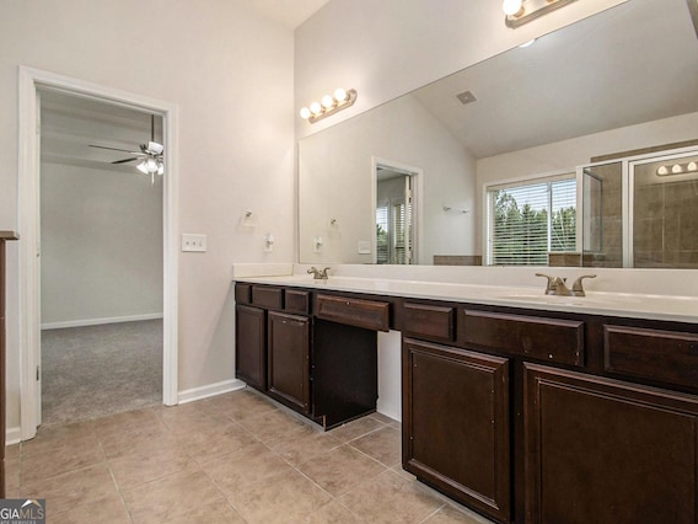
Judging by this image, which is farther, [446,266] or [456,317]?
[446,266]

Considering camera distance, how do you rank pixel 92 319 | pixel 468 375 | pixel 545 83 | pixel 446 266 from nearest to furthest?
pixel 468 375, pixel 545 83, pixel 446 266, pixel 92 319

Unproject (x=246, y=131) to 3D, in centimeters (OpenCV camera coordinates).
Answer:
(-80, -102, 296)

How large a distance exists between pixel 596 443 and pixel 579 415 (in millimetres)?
82

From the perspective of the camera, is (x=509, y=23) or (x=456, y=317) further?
(x=509, y=23)

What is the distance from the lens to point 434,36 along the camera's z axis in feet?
6.93

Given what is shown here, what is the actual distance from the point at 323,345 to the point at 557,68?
5.94 feet

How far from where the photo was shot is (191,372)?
2704 millimetres

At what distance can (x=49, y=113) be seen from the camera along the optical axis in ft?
13.0

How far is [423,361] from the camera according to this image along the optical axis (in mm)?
1540

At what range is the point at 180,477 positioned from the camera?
173 cm

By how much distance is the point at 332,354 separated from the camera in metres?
2.22

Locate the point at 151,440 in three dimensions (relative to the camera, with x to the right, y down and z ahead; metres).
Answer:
(-1.08, 0.98, 2.09)

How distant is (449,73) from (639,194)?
1.16 m

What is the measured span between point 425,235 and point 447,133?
590 mm

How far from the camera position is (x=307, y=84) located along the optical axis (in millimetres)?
3093

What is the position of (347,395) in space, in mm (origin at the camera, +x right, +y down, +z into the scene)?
(-9, 814, 2291)

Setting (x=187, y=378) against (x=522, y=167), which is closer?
(x=522, y=167)

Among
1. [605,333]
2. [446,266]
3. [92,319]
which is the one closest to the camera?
[605,333]

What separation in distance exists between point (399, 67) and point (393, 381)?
1969 millimetres

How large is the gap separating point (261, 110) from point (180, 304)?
64.3 inches

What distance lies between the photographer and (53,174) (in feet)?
18.1

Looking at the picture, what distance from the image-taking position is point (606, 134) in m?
1.54
